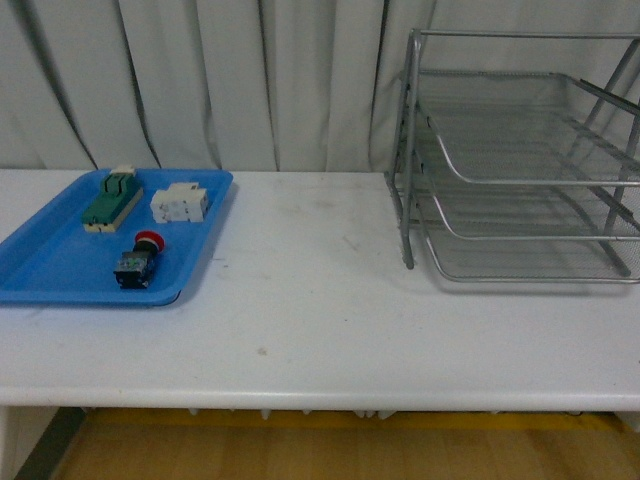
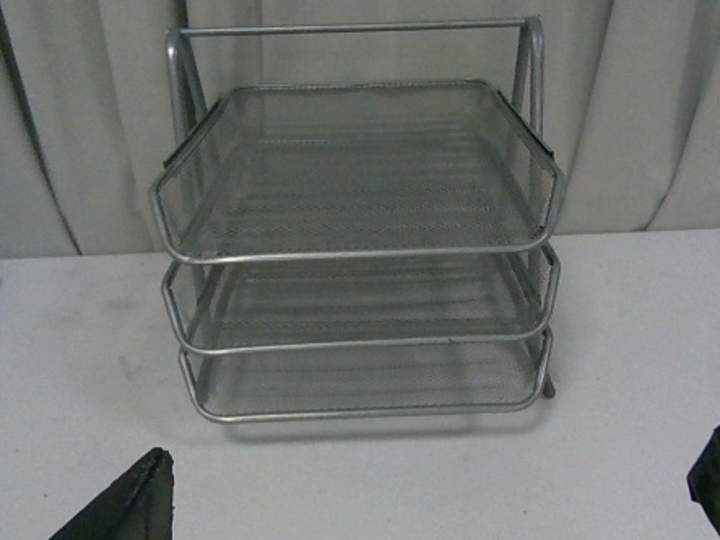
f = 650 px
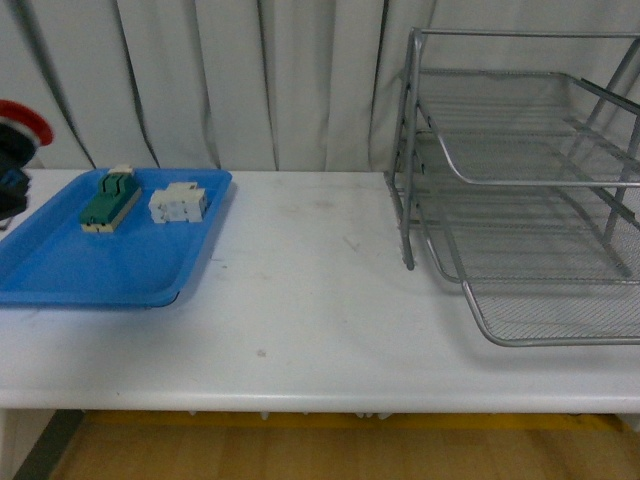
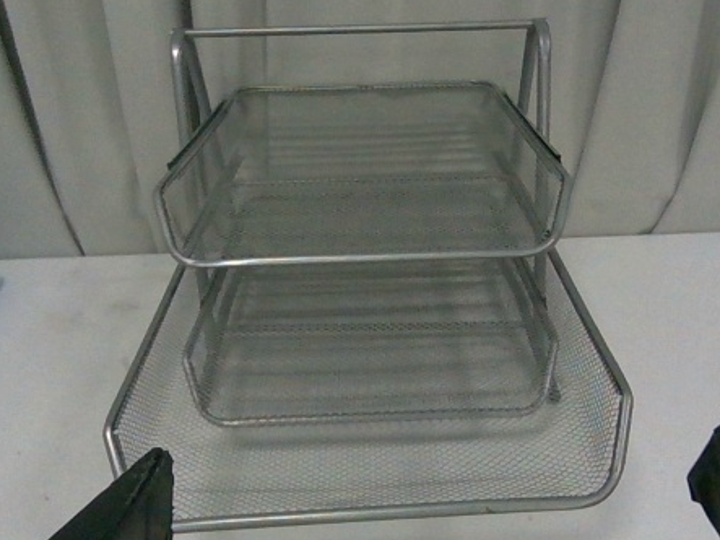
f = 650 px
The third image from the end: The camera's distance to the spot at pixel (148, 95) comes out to 65.3 cm.
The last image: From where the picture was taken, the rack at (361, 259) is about 39.5 cm away.
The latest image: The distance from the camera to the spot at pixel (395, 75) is 66.3 cm.
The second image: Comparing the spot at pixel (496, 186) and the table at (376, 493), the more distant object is the spot at pixel (496, 186).
